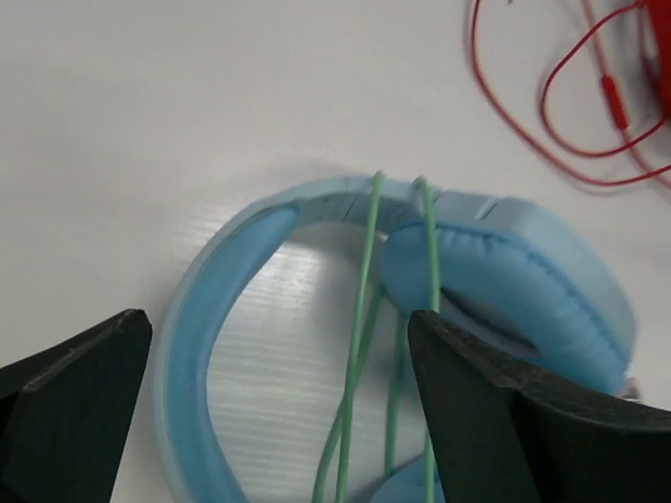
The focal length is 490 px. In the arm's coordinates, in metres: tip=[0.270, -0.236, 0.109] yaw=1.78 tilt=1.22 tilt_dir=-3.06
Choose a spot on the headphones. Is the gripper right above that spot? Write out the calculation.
Headphones: pixel (527, 289)
Spot straight below the gripper: (223, 355)
Offset right in the image ~ 0.100 m
Offset up in the image ~ 0.018 m
Image right, in the arm's axes = (cos(yaw), sin(yaw)) = (cos(1.78), sin(1.78)) = (-0.208, 0.978)
Image up, in the arm's axes = (-sin(yaw), cos(yaw)) = (-0.978, -0.208)
Move = offset right * image right + offset up * image up = 0.100 * (-0.208, 0.978) + 0.018 * (-0.978, -0.208) = (-0.038, 0.094) m
Target = tip + move = (0.270, -0.236) + (-0.038, 0.094) = (0.232, -0.142) m
Distance to move = sqrt((-0.038)**2 + 0.094**2) = 0.101 m
Lined up (within 0.02 m)? 0.101 >= 0.02, so no
